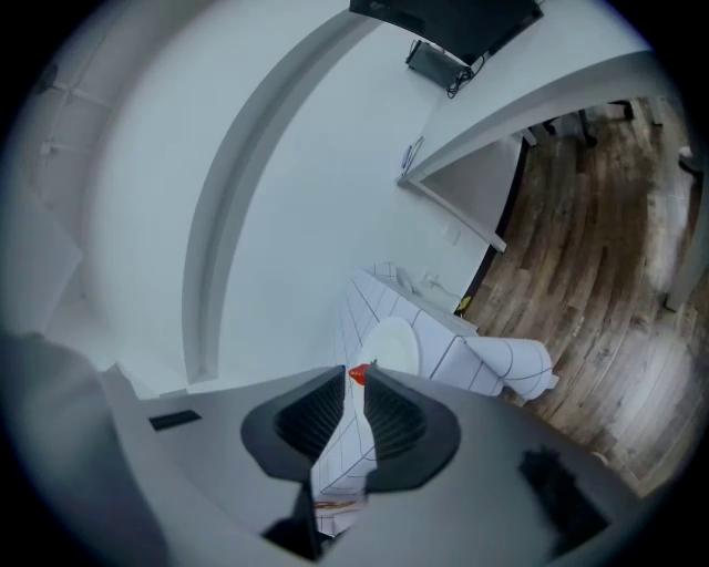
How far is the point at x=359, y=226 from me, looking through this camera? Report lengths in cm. 71.1
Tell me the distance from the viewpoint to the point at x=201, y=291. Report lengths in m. 0.688
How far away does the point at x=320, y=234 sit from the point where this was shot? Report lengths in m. 0.700
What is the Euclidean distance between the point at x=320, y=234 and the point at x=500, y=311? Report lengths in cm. 95.2
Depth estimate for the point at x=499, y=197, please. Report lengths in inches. 27.9
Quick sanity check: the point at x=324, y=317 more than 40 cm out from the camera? yes
